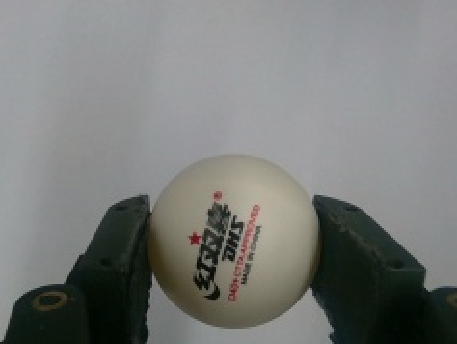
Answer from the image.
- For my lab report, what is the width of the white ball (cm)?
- It measures about 3.3 centimetres.
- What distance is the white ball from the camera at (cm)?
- It's about 7.2 centimetres away.
